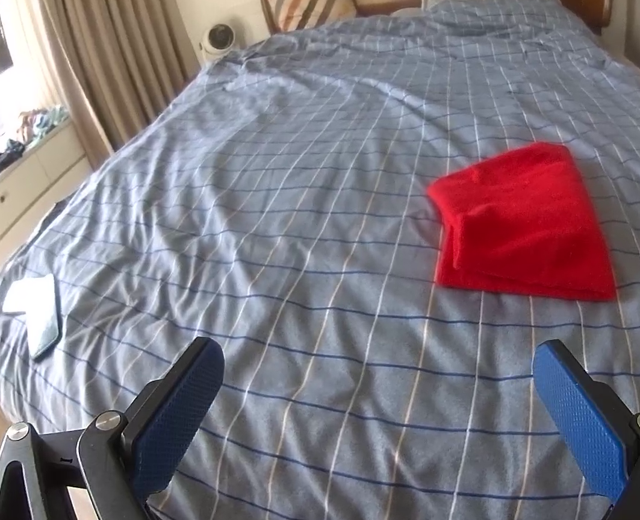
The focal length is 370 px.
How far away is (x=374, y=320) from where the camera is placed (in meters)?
0.348

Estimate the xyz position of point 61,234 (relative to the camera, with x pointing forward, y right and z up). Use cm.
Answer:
(64.1, -54.7, 4.1)

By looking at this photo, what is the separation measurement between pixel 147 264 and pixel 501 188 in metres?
0.494

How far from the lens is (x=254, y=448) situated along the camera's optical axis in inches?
11.28

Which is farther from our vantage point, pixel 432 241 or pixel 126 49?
pixel 126 49

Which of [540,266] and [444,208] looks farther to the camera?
[444,208]

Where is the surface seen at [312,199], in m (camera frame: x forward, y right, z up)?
(0.516, -0.012, 0.084)

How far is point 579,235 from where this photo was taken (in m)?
0.302

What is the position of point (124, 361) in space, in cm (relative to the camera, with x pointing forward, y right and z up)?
(37.4, -22.7, -11.7)

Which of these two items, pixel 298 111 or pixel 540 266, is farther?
pixel 298 111

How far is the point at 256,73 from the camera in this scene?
107.0cm

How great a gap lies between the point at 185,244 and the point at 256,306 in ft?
0.626

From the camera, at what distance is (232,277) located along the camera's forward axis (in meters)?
0.441

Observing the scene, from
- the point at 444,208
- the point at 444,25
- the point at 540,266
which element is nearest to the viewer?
the point at 540,266

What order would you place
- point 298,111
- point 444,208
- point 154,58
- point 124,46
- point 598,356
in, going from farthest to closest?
1. point 154,58
2. point 124,46
3. point 298,111
4. point 444,208
5. point 598,356

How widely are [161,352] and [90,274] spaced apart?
0.240 metres

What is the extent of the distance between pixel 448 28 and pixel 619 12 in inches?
45.26

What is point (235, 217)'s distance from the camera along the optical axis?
1.737 ft

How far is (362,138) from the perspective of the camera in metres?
0.632

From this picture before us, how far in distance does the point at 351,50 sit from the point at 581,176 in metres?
0.972

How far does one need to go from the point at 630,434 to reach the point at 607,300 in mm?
313

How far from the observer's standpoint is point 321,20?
1.542m

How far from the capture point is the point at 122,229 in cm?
59.4
